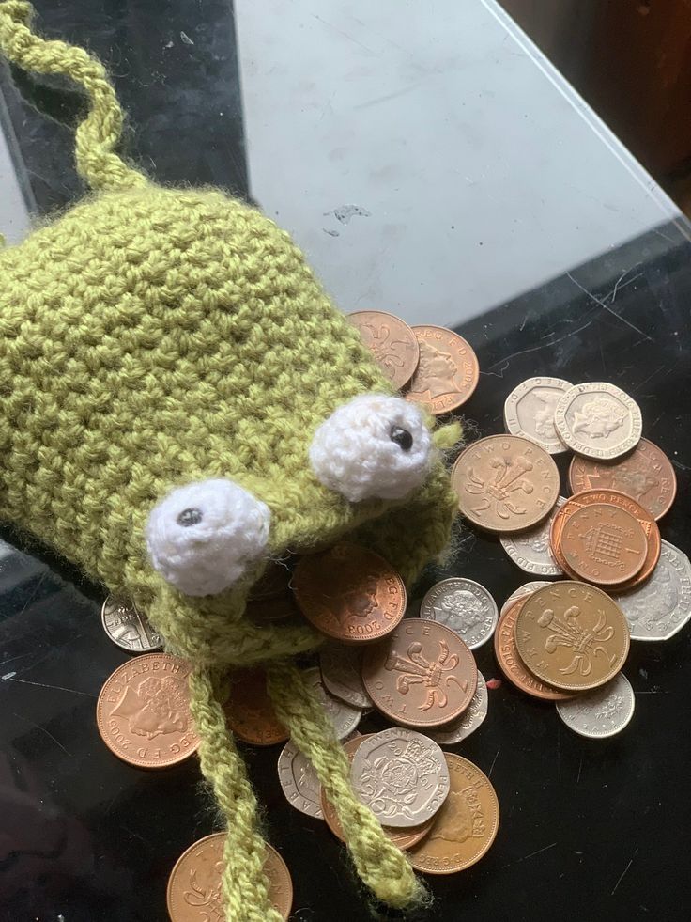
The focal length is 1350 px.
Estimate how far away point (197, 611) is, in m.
0.271
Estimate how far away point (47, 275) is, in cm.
28.7
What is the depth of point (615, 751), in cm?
30.2
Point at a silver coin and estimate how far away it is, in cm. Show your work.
Location: (400, 776)
Edges: (369, 737), (431, 817)
Size in pixels = √((431 - 369)² + (817 - 737)²) = 101 px
Physical size ≈ 2.2 cm
Distance from the camera = focal length · physical size / size in pixels = 1350 · 2.2 / 101 = 29.4 cm
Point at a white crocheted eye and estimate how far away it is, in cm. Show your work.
Location: (207, 536)
Edges: (153, 565), (264, 505)
Size in pixels = √((264 - 153)² + (565 - 505)²) = 126 px
Physical size ≈ 2.4 cm
Distance from the camera = focal length · physical size / size in pixels = 1350 · 2.4 / 126 = 25.7 cm
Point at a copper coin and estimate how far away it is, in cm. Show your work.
Location: (207, 882)
Edges: (168, 885), (289, 878)
Size in pixels = √((289 - 168)² + (885 - 878)²) = 121 px
Physical size ≈ 2.5 cm
Distance from the camera = focal length · physical size / size in pixels = 1350 · 2.5 / 121 = 27.9 cm
